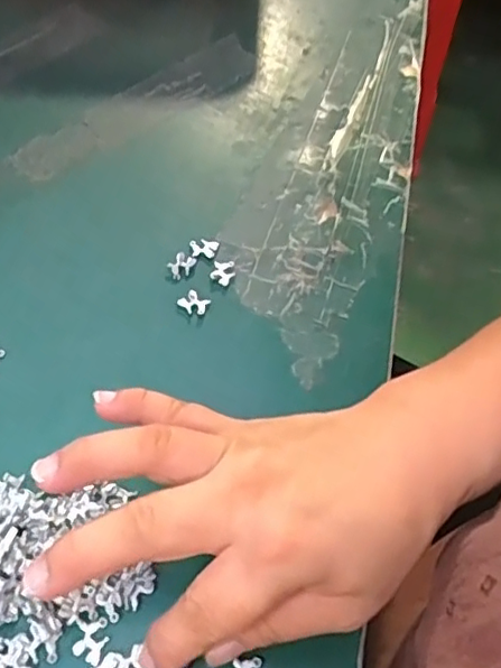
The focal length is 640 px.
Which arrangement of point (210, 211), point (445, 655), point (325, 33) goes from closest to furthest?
1. point (445, 655)
2. point (210, 211)
3. point (325, 33)

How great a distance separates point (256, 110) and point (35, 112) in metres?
0.147

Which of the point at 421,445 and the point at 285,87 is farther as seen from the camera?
the point at 285,87

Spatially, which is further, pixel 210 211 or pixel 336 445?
pixel 210 211

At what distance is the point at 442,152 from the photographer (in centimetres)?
159.8

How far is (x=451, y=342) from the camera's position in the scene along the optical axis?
127.0 centimetres

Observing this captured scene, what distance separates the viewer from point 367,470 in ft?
0.772

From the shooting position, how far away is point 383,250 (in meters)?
0.377

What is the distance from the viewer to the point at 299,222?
1.248ft

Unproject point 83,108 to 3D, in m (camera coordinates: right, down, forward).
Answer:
(-0.111, -0.150, 0.413)

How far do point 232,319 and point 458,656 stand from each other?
18.2cm

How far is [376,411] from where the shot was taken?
0.860 ft

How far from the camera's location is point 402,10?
514mm

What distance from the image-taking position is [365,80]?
461 millimetres

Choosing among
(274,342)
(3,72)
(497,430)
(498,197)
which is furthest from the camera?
(498,197)

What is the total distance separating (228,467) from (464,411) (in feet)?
0.319

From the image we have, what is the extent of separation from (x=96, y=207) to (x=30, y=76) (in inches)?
5.11

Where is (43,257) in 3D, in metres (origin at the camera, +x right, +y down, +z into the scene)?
(-0.115, -0.043, 0.348)

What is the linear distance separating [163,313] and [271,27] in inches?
10.80

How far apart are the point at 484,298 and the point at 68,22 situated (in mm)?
1089

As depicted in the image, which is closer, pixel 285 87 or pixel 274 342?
pixel 274 342

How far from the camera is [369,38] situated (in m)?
0.487

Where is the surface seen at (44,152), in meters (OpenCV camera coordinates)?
(-0.129, -0.113, 0.388)
